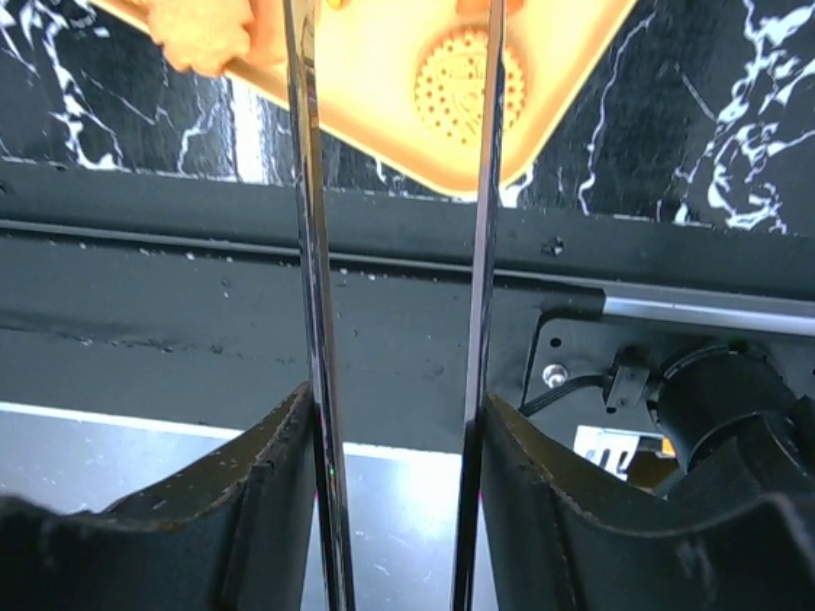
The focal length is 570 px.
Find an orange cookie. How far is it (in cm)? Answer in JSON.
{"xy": [199, 12], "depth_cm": 23.1}
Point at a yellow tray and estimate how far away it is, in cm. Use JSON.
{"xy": [373, 44], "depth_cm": 24.8}
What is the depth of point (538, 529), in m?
0.084
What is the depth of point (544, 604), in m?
0.080
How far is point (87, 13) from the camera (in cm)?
25.6
